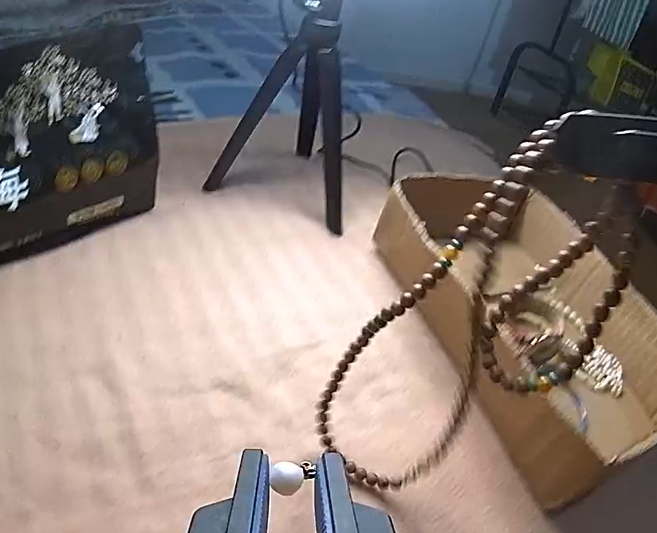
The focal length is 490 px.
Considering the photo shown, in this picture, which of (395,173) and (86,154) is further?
(395,173)

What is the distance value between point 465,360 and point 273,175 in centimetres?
26.3

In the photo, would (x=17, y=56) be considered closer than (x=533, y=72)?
Yes

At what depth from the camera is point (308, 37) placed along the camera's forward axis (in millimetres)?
368

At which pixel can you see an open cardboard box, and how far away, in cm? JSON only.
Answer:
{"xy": [556, 452], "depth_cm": 24.0}

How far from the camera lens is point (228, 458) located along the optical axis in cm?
23.9

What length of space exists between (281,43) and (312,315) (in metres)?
0.790

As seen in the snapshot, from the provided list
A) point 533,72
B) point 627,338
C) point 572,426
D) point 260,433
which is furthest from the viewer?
point 533,72

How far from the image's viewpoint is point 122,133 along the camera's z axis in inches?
13.25

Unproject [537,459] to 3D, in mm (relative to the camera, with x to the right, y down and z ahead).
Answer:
(126, 108, 255)

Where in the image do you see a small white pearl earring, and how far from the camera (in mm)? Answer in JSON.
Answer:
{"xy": [285, 476], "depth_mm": 115}

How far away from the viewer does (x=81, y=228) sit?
0.346m

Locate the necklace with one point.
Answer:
[409, 299]

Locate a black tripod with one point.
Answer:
(317, 102)

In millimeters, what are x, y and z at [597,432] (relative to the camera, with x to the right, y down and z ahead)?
(201, 113, 308)

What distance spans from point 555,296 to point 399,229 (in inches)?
6.77

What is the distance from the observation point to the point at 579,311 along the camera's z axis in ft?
1.312

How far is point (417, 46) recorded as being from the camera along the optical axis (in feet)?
6.185

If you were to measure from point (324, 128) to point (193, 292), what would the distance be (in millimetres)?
174

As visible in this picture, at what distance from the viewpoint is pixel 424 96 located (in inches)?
75.59

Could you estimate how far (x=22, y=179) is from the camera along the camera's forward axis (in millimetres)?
291
